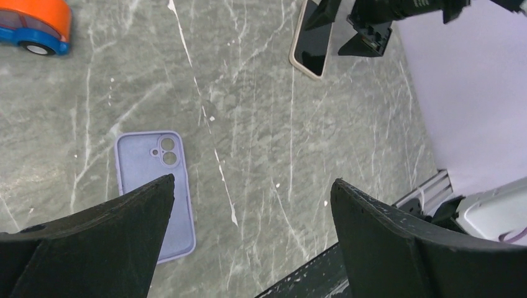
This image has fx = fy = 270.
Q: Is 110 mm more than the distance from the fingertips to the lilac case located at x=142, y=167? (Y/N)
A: N
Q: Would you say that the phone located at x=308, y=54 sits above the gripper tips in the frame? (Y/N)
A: Y
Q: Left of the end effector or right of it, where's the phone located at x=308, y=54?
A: right
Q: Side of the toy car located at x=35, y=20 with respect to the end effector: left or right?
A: left
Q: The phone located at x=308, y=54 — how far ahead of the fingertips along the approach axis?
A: 361 mm
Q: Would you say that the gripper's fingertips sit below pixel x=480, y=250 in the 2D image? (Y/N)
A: N
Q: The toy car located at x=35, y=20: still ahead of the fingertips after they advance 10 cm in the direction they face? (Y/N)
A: Y
